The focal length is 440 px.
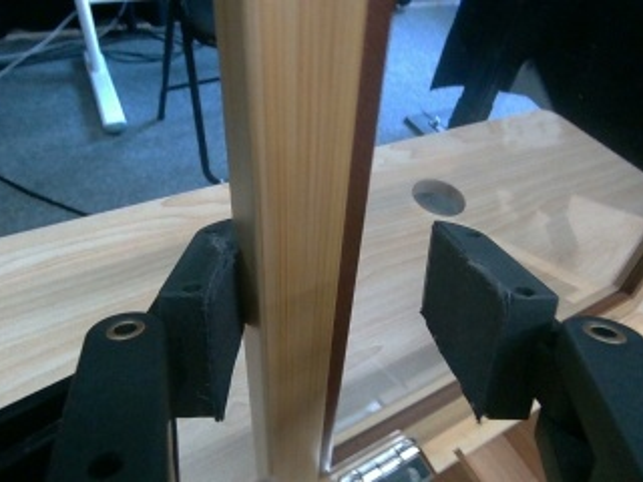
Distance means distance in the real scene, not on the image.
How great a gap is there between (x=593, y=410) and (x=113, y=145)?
4.710 feet

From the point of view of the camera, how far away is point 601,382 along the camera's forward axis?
6.0 cm

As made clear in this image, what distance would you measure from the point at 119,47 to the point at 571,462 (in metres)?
1.976

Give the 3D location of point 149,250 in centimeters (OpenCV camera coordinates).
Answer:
(-13.0, 0.7, 32.1)

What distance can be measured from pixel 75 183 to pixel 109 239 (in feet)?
3.307

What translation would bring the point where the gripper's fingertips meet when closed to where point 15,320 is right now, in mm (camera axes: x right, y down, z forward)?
(-201, 44, 154)

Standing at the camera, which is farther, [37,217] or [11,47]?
[11,47]

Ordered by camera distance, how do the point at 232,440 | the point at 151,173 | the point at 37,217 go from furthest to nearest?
the point at 151,173, the point at 37,217, the point at 232,440

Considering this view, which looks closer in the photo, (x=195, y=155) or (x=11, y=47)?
(x=195, y=155)

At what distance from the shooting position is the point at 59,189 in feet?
3.770

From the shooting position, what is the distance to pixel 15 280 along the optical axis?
0.287m

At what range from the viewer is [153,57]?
1660mm

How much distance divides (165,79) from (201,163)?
0.288 metres

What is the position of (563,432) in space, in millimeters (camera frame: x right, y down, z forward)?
(37, 30, 69)

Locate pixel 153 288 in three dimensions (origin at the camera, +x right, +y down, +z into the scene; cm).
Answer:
(-11.8, 3.3, 29.9)

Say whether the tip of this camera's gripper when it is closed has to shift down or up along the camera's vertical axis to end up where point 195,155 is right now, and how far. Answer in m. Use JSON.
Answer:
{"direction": "up", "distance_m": 0.268}

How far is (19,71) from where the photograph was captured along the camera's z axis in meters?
1.480

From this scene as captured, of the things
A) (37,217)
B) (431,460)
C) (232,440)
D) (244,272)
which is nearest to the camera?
(244,272)

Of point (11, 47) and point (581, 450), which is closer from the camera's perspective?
point (581, 450)

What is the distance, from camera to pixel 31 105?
1363 millimetres

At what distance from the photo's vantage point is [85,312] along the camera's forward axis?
279 millimetres

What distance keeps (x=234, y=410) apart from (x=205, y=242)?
19.1 cm

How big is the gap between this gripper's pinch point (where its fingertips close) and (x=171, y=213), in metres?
0.268

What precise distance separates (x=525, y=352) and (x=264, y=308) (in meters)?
0.048

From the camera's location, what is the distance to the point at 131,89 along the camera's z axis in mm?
1500

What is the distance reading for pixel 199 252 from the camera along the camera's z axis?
0.089 metres

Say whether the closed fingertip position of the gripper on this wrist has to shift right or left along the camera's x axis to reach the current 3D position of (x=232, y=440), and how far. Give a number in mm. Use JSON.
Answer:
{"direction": "left", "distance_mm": 54}
